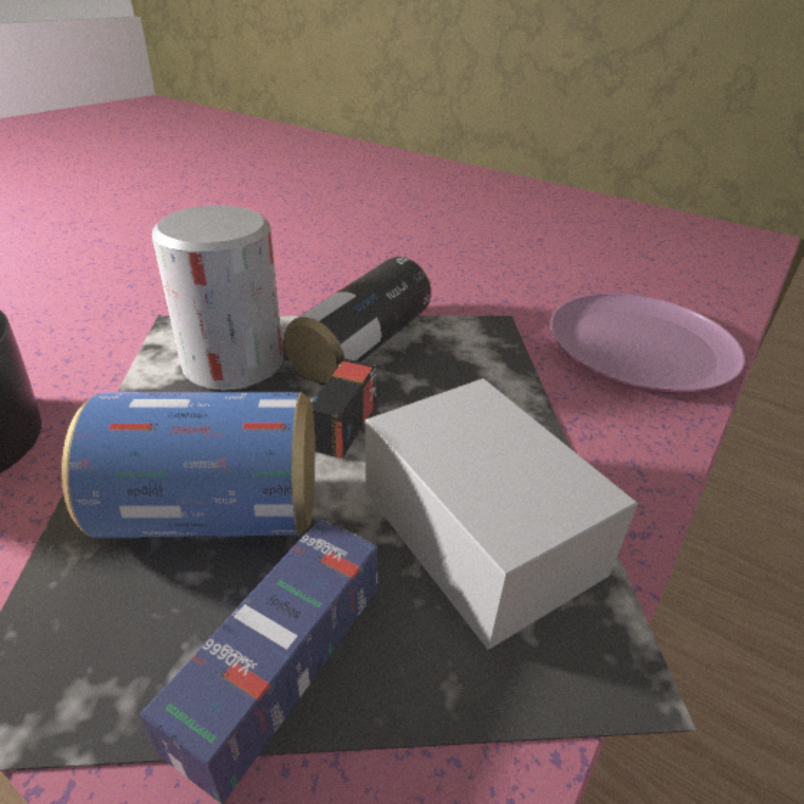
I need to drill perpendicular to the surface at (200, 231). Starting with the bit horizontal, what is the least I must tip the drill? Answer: 90 degrees
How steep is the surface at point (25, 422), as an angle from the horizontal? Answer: 85 degrees
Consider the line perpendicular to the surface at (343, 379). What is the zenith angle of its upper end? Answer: 0 degrees
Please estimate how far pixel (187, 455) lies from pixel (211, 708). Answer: 4.3in
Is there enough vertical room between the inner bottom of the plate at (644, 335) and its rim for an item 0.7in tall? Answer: Nope
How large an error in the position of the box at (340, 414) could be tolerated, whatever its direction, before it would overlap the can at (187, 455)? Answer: 0.5in
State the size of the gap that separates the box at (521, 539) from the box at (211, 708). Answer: 1.1in
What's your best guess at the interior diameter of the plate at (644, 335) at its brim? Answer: 5.9in
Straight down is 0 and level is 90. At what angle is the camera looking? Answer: 53 degrees
